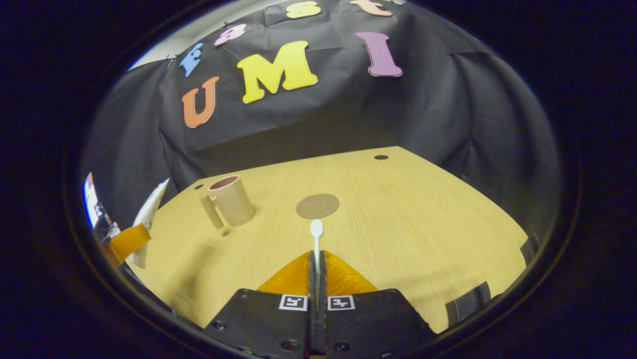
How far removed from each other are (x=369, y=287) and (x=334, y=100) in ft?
2.203

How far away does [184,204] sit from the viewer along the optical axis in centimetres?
47.8

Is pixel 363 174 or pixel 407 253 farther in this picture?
pixel 363 174

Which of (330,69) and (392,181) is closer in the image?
(392,181)

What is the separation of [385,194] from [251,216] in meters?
0.288

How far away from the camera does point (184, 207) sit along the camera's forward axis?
44.6cm

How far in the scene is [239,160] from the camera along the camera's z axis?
71.9 cm

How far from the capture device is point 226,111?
60.6 centimetres

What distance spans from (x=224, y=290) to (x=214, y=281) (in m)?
0.030

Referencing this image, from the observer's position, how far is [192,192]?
60.8 centimetres

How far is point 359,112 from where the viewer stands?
588 millimetres

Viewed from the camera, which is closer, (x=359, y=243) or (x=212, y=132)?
(x=359, y=243)

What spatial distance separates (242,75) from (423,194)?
888mm

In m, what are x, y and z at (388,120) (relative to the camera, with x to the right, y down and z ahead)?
(0.294, -0.305, 0.590)

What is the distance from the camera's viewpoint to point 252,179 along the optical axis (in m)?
0.570

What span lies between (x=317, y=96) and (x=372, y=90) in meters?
0.231

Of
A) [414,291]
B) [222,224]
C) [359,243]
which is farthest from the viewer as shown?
[222,224]

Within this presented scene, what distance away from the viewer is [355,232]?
9.17 inches

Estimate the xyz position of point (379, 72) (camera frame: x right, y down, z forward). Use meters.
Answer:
(0.243, -0.514, 0.461)

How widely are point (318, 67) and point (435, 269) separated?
0.782 metres

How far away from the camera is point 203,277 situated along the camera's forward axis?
15.7cm

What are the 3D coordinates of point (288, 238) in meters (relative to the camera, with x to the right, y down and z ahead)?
(-0.050, 0.099, 0.241)

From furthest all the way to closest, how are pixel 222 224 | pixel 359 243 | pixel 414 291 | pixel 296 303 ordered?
1. pixel 222 224
2. pixel 359 243
3. pixel 414 291
4. pixel 296 303
